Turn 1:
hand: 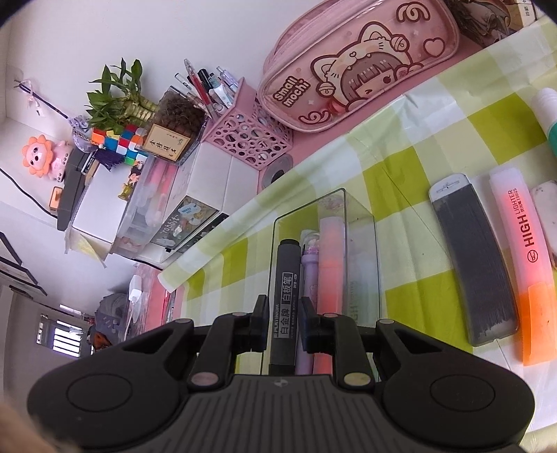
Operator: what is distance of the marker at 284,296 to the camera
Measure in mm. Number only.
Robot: 187
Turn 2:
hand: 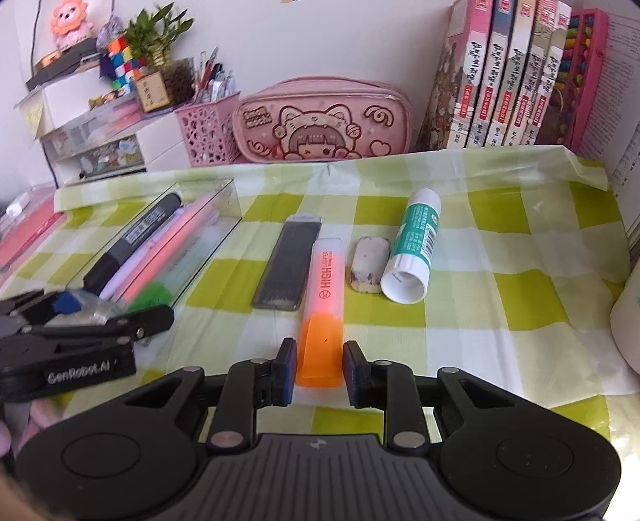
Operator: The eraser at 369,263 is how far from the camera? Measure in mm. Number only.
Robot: 215
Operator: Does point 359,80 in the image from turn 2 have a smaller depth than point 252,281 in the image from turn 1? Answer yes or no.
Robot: No
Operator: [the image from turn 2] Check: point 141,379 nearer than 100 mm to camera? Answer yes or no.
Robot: No
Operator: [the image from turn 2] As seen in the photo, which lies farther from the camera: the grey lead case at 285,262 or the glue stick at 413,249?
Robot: grey lead case
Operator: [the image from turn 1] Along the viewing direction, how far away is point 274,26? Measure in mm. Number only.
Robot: 232
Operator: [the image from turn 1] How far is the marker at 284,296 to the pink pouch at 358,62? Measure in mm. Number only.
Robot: 220
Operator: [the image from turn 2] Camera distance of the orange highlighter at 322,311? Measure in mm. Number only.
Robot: 163
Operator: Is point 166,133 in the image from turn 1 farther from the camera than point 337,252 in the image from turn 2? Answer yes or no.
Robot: Yes
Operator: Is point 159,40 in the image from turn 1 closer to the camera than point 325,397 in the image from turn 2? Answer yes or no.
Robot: No
